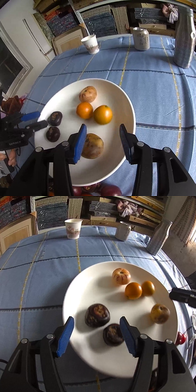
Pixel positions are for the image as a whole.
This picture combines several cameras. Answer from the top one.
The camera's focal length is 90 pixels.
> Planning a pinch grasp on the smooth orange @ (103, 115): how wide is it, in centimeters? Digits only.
3.6
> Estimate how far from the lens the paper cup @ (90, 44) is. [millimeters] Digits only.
351
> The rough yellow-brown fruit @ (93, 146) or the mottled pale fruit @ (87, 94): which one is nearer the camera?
rough yellow-brown fruit
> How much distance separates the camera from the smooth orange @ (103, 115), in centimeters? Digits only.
16.8
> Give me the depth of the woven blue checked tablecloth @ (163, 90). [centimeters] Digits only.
19.5
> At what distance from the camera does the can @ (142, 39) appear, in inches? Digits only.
10.2
